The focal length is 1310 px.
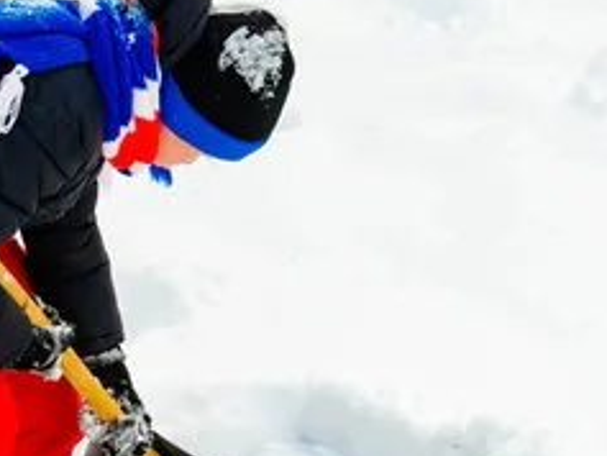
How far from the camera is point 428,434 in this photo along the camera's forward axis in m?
3.28

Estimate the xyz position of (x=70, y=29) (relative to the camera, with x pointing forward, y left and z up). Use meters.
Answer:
(2.27, 0.39, 0.34)

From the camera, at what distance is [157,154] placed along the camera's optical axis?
243 centimetres

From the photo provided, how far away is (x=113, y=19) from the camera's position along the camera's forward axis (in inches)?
88.6

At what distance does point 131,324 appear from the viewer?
3.75 meters

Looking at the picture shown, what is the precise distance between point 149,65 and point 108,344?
96cm

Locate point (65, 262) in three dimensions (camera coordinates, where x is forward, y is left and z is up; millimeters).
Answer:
(2909, 518, -76)

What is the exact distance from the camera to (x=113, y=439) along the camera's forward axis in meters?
2.86

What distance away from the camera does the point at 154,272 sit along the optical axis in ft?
12.6

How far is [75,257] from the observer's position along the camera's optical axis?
9.55 feet

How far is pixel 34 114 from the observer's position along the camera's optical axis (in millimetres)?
2198

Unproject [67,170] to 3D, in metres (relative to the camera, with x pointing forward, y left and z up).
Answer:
(2.28, 0.40, 0.10)

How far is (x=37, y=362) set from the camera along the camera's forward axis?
256cm
